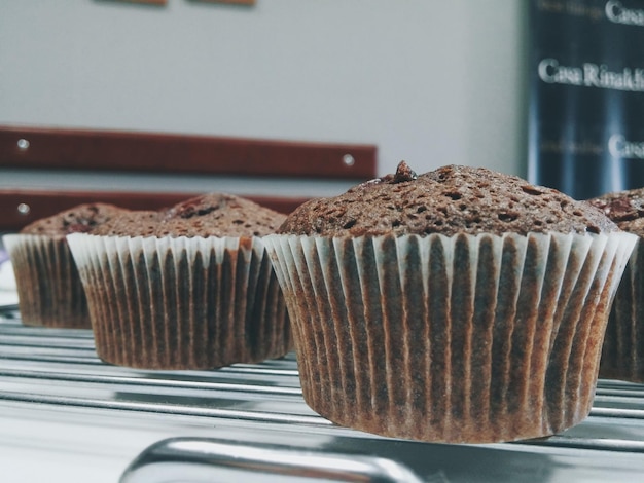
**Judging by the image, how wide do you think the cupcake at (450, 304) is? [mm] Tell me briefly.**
Just about 68 millimetres.

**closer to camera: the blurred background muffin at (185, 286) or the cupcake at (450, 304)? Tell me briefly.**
The cupcake is nearer the lens.

